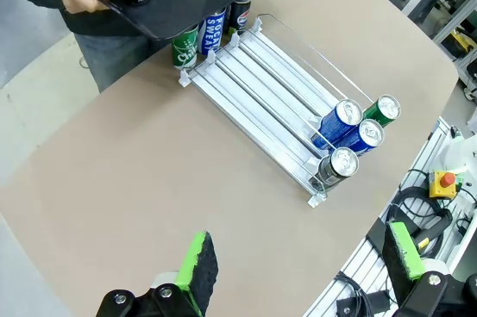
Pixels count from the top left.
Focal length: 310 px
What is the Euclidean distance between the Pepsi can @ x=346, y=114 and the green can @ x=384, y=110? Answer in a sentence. The estimated distance from the green can @ x=384, y=110 to the Pepsi can @ x=346, y=114 is 8.4 cm.
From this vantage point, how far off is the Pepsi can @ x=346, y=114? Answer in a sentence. Measured from the camera, the Pepsi can @ x=346, y=114 is 53.5 cm away.
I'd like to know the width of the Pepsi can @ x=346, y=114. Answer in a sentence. A gripper closing on the Pepsi can @ x=346, y=114 needs an opening of about 5.0 cm.
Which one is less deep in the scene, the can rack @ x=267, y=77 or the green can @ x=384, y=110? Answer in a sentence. The nearer to the camera, of the can rack @ x=267, y=77 and the green can @ x=384, y=110, is the green can.
